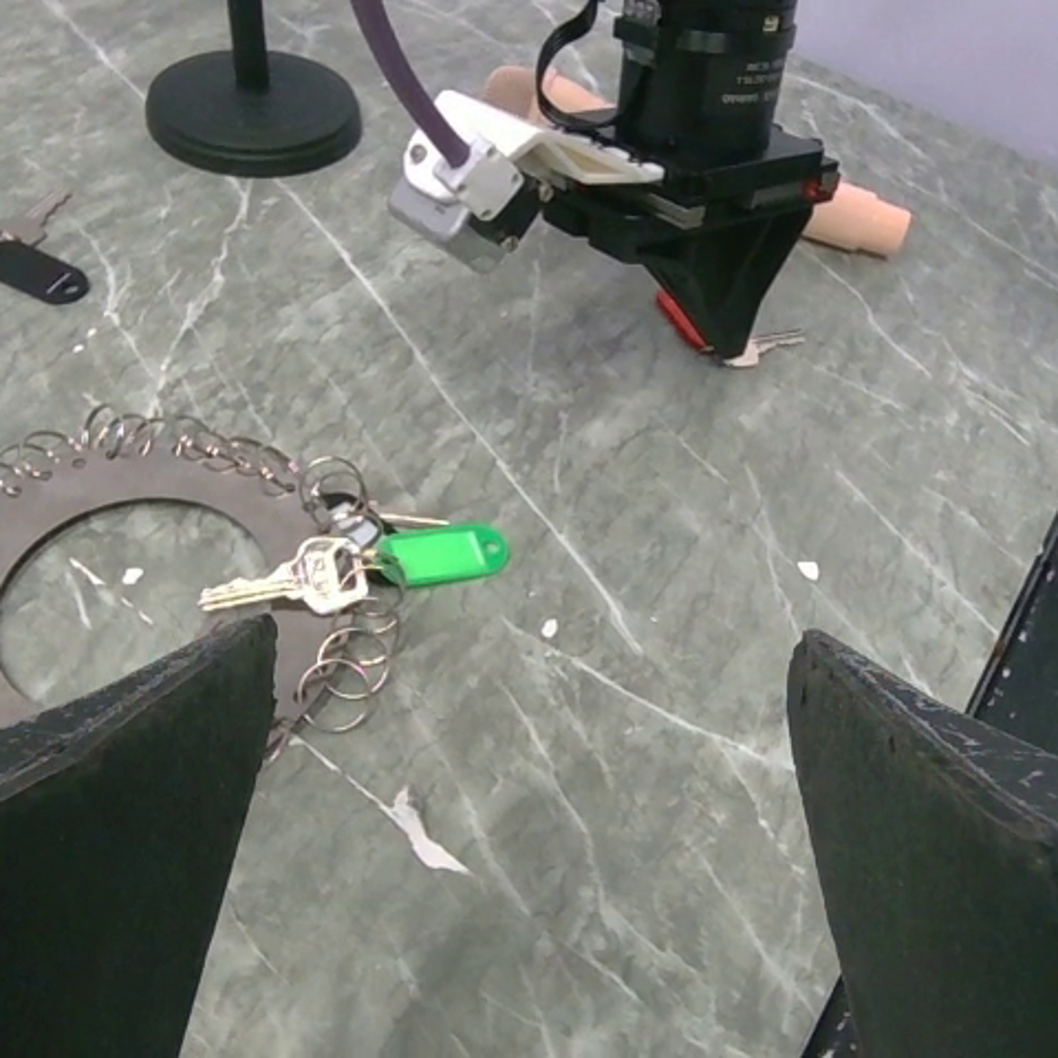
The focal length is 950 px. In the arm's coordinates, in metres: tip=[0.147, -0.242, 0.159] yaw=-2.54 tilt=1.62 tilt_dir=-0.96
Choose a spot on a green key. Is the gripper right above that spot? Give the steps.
Green key: at (455, 552)
Where the gripper would land: (460, 958)
Error right in the image ≈ -0.014 m
Error up in the image ≈ 0.136 m
Image right, in the arm's axes = (cos(yaw), sin(yaw)) = (cos(-2.54), sin(-2.54)) = (-0.824, -0.566)
Image up, in the arm's axes = (-sin(yaw), cos(yaw)) = (0.566, -0.824)
Move = error right × image right + error up × image up = -0.014 × (-0.824, -0.566) + 0.136 × (0.566, -0.824) = (0.089, -0.104) m
Goal = tip + move = (0.147, -0.242) + (0.089, -0.104) = (0.236, -0.346) m
Length of the move = √(0.089² + (-0.104)²) = 0.137 m
Lined up (within 0.02 m)? 0.137 ≥ 0.02, so no
